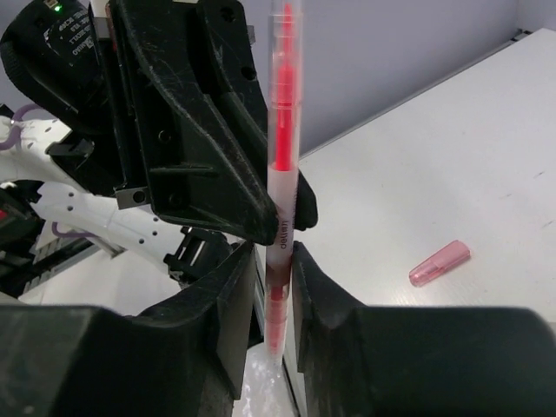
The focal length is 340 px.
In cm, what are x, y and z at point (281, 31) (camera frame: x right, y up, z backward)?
(-0.1, 4.7, -9.2)

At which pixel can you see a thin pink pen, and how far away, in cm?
(284,130), 10.6 cm

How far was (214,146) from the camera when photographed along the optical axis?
12.7cm

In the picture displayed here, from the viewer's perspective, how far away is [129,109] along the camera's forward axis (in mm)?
162

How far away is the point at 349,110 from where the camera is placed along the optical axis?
741mm

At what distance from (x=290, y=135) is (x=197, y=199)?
0.07 m

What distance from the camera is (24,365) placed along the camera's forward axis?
0.03 m

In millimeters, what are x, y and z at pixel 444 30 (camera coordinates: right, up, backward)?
(325, 359, -691)

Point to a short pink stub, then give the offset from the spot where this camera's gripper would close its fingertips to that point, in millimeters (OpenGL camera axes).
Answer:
(439,262), offset (208, -56, -297)

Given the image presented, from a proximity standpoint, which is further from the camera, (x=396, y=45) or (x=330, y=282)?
(x=396, y=45)

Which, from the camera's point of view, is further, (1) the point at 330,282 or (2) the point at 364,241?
(2) the point at 364,241

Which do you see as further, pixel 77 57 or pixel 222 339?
pixel 77 57

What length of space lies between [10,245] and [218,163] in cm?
185.9

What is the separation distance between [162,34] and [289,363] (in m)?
0.42

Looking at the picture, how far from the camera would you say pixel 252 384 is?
0.45 metres

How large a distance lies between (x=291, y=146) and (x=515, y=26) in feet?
2.88

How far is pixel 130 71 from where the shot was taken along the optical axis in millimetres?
148

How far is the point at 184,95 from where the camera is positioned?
134 mm

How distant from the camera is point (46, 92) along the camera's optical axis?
0.20 meters
